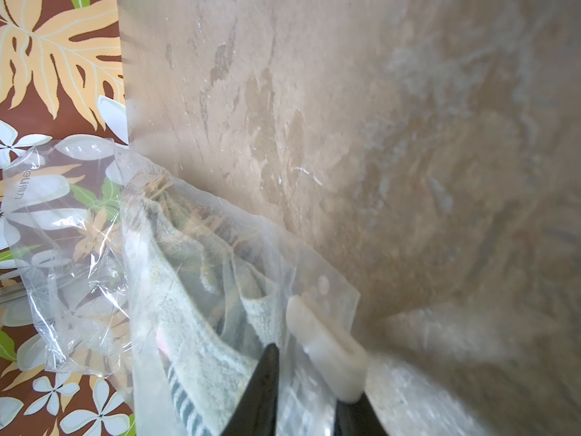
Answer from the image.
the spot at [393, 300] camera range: 8.3 cm
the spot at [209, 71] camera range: 15.2 cm
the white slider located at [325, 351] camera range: 7.5 cm
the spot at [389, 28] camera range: 6.5 cm
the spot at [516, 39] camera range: 4.7 cm
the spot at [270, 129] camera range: 11.6 cm
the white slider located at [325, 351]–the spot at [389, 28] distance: 8.9 cm
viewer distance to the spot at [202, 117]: 17.5 cm
